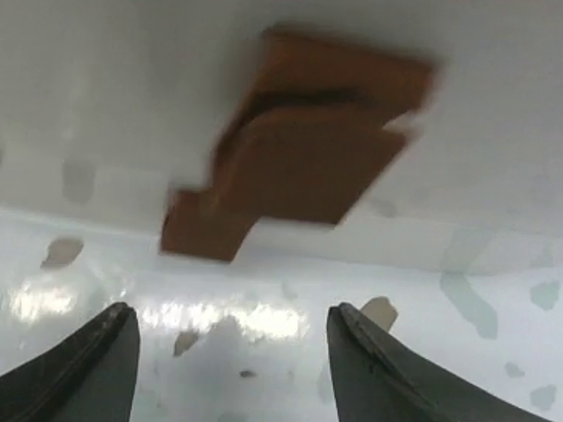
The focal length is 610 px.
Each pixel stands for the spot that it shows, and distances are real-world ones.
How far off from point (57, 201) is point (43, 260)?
19 millimetres

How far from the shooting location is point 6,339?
17.5 centimetres

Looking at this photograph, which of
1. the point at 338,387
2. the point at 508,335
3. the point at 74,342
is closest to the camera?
the point at 74,342

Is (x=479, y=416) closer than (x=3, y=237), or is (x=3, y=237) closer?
(x=479, y=416)

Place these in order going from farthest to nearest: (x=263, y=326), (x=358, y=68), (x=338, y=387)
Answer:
(x=263, y=326), (x=338, y=387), (x=358, y=68)

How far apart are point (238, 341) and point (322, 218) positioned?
0.365 feet

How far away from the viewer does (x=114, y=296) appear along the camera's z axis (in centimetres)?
18.7

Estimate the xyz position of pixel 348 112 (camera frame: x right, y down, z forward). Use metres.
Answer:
(0.008, -0.012, 0.074)

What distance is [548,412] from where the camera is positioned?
227 millimetres

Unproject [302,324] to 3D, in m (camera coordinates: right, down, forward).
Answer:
(0.007, 0.039, 0.204)

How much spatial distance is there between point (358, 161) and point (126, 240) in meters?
0.127

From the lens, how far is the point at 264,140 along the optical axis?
0.252 ft

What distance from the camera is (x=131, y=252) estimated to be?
19.1 centimetres

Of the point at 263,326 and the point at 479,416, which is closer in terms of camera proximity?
the point at 479,416

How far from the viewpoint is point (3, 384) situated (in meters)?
0.089

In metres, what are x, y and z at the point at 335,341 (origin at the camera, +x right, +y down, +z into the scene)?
(0.012, 0.030, 0.137)

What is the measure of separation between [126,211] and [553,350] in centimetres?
16.6

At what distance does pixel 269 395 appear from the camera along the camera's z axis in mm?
196

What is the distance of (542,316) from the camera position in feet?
0.767

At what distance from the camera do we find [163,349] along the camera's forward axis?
18.9 centimetres

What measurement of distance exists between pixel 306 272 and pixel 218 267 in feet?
0.101
